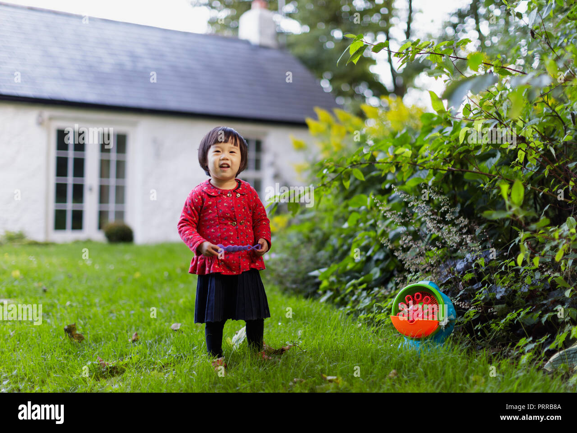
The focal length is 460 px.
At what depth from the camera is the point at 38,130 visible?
8441 mm

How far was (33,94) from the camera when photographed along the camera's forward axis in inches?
321

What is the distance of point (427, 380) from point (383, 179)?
215 cm

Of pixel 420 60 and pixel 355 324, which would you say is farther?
pixel 355 324

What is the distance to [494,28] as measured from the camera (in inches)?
192

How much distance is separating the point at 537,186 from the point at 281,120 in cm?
786

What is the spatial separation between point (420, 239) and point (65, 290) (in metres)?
3.11

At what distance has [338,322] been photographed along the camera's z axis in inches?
114

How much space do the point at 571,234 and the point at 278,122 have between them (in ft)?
27.5

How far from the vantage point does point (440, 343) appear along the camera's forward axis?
93.6 inches

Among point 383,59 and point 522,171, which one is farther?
point 383,59

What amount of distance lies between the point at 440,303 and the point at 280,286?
2.01 metres

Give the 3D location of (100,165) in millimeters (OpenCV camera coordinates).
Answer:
(-3668, -992, 9048)

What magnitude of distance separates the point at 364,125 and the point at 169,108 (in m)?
4.44

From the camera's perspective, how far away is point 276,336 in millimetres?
2725

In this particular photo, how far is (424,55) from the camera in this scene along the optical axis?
2412mm

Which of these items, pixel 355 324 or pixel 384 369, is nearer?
pixel 384 369

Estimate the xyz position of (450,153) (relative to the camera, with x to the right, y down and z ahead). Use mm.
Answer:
(934, -365, 2677)

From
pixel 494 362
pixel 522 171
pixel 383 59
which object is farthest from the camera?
pixel 383 59

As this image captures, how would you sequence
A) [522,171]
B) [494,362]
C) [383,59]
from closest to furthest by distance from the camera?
[494,362]
[522,171]
[383,59]

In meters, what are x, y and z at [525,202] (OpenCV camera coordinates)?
(1.40, -0.08, 2.73)

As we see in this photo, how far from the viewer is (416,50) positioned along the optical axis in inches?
84.8

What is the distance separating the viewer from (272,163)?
408 inches
